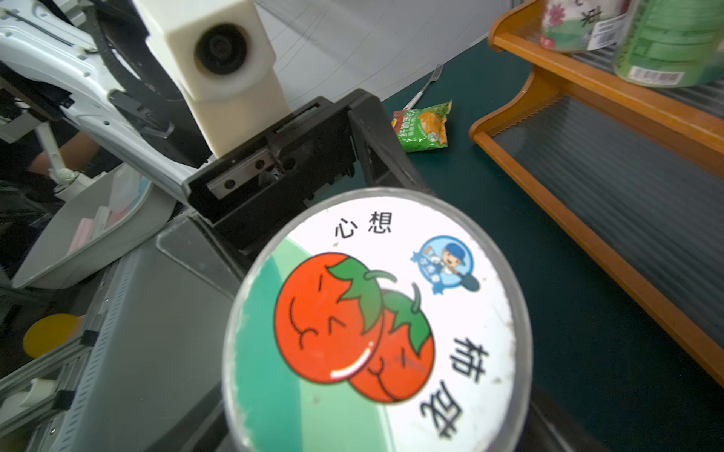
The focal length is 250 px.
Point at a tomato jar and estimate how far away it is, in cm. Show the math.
Pixel: (378, 344)
Edge pixels: (229, 319), (528, 319)
Size in the image = 528 - 229 = 299 px
Real size ≈ 7.6 cm
Distance from the camera = focal length × real size / size in the image = 250 × 7.6 / 299 = 6.4 cm
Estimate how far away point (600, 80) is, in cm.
24.5
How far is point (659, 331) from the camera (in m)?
0.256
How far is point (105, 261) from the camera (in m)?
0.708
